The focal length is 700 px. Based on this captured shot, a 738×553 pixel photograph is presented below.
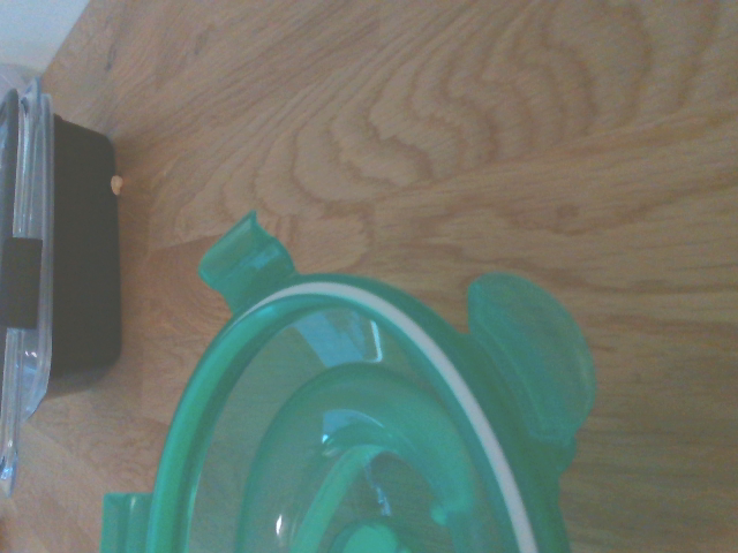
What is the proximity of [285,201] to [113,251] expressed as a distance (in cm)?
20.2

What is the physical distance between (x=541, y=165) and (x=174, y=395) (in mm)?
231

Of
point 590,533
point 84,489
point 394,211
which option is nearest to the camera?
point 590,533

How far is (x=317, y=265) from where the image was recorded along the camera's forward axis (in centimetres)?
22.8

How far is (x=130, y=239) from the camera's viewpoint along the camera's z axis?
1.291 feet

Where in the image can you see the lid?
[347,438]

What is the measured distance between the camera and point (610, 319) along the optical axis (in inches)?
5.43

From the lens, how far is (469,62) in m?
0.172

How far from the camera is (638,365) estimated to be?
13.3cm

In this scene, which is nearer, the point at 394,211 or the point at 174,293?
the point at 394,211

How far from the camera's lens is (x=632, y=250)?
0.134 m

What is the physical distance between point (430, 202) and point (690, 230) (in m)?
0.071

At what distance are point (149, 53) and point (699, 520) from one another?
1.133ft

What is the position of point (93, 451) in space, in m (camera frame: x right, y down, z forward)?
(-0.170, 0.112, 0.435)

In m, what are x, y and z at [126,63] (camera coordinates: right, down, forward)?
(-0.141, -0.120, 0.408)

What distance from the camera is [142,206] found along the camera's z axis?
378mm

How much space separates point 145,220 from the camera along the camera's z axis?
372mm

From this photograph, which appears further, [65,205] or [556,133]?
[65,205]
